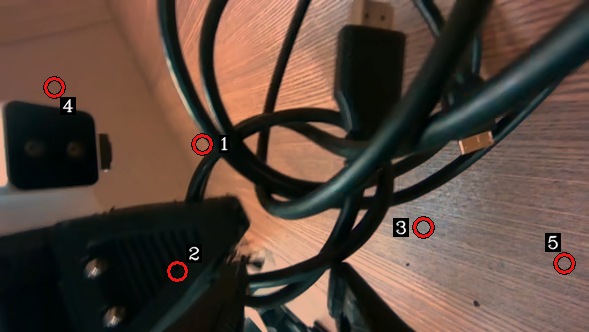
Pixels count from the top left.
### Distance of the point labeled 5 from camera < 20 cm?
Yes.

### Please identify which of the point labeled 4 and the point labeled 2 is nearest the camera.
The point labeled 2.

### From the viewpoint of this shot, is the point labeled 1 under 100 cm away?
Yes.

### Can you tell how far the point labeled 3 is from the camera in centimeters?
18.6 cm.

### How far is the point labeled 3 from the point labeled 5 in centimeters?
6.8 cm.

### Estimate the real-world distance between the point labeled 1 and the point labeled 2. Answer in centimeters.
44.0 cm.

